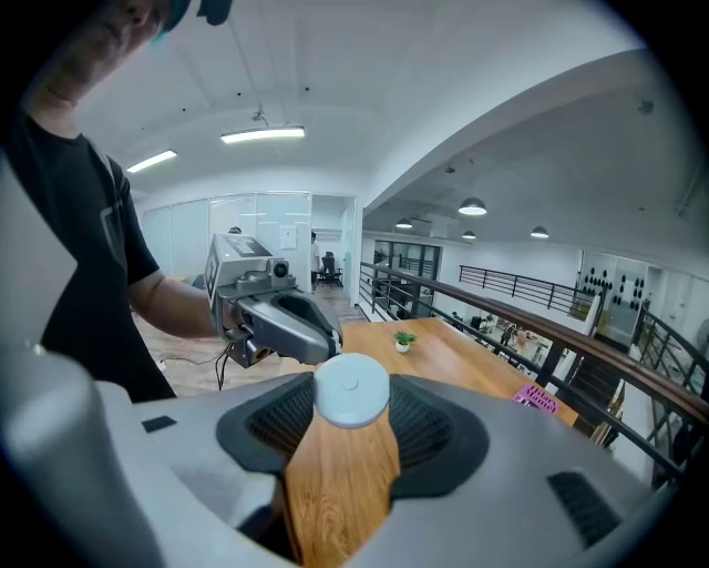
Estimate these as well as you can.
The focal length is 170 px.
Input: Calculate the distance from the round white tape measure at (x=352, y=392) to pixel (x=382, y=188). I need it in meters. Roughly is fine.
Output: 2.8
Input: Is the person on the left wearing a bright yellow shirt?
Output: No, it is black.
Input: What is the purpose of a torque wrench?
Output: A torque wrench is used to tighten a fastener to a specified torque.
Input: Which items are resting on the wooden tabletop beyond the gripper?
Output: A small potted plant and a pink-purple item with lettering.
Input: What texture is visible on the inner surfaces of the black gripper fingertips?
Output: The inner surfaces have a ridged, grid-like texture.
